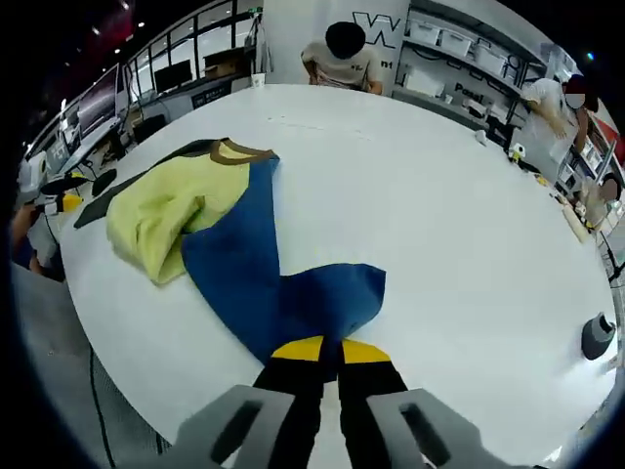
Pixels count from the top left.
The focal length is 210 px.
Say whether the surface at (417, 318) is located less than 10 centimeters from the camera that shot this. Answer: no
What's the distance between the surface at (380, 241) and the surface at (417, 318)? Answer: 9.9 centimeters
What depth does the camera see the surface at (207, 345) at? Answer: 15.7 centimeters
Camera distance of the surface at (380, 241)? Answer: 23.6 centimeters
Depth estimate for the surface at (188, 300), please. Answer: 18.5 centimeters
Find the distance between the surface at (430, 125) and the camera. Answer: 57.4 centimeters
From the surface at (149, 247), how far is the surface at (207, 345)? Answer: 13.7 centimeters
